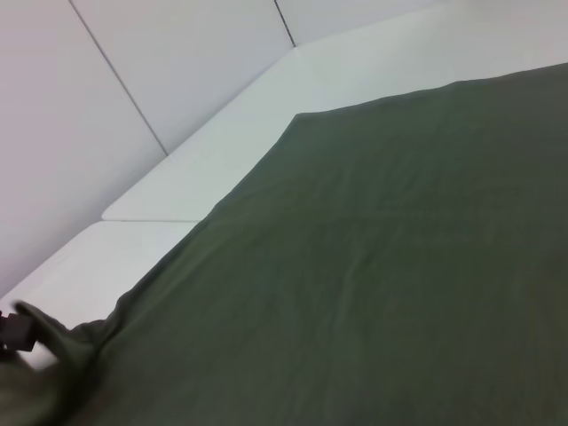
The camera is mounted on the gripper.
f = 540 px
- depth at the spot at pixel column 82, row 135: 84.3 cm.
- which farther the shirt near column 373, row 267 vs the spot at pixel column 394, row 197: The spot at pixel column 394, row 197.
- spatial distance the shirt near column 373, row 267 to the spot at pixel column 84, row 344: 27.7 cm.
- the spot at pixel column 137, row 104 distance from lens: 90.6 cm.
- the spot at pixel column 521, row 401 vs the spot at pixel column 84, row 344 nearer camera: The spot at pixel column 521, row 401.
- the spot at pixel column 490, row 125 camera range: 52.8 cm.
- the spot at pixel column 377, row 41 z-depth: 90.4 cm.
